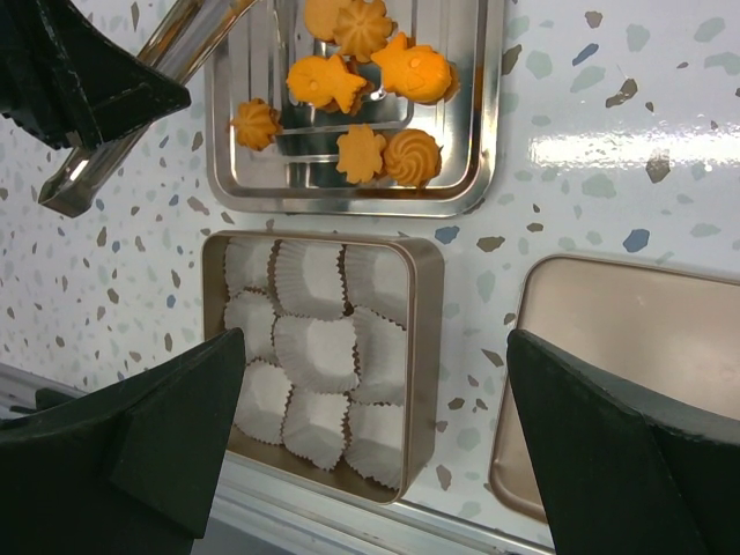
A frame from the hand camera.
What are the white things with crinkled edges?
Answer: Paper liners
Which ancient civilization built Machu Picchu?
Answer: The Inca
Depth estimate for the point at (x=118, y=252), please. Answer in inches.
Answer: Roughly 19.7 inches.
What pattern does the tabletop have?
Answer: It is white with scattered speckles in brown, blue and grey-green, like terrazzo.
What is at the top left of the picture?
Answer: It is a pair of metal tongs held by a black gripper.
From this vantage point, how far off is the cookies at (x=324, y=81), in inches?
Answer: Around 13.3 inches.
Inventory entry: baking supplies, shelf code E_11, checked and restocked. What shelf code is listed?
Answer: E_11
